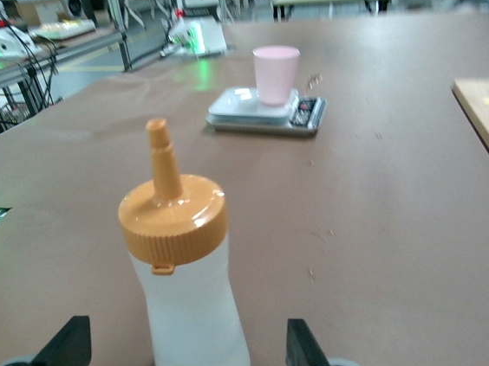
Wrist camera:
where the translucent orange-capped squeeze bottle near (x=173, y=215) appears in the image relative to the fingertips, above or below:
Above.
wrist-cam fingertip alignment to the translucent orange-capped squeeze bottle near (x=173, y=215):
Left 0.7 centimetres and up 5.6 centimetres.
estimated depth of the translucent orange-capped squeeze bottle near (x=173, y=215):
15.0 centimetres.
